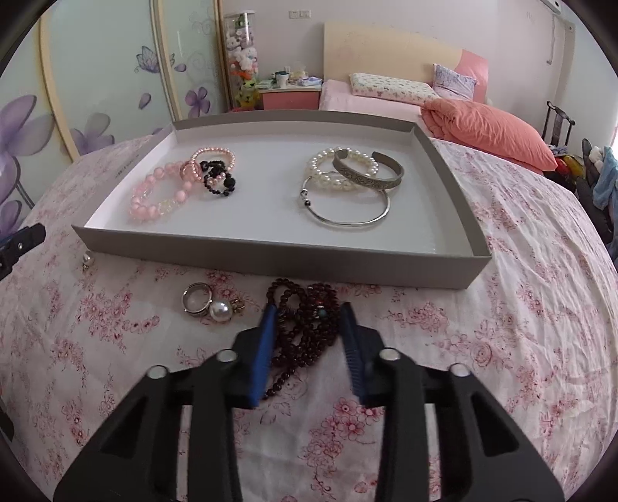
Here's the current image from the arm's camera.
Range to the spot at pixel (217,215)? Approx. 7.0 inches
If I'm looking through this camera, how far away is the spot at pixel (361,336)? Approx. 3.5 inches
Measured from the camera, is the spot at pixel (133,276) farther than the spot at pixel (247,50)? No
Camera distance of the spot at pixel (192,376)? Approx. 2.7 inches
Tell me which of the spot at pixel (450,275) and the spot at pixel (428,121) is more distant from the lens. The spot at pixel (428,121)
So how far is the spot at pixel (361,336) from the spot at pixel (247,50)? Approx. 82.1 inches
